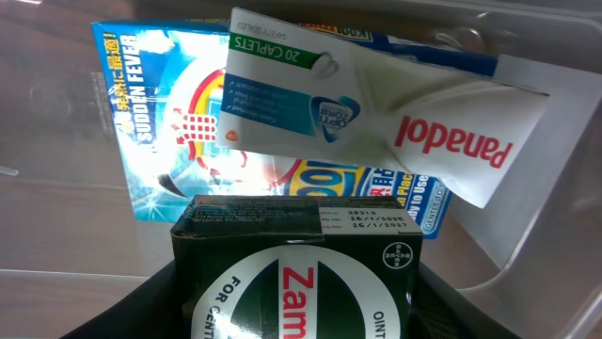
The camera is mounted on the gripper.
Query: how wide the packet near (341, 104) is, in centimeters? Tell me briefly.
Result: 4.2 centimetres, roughly.
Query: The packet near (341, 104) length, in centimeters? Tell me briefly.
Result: 11.6 centimetres.
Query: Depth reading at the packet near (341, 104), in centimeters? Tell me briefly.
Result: Close to 11.2 centimetres.
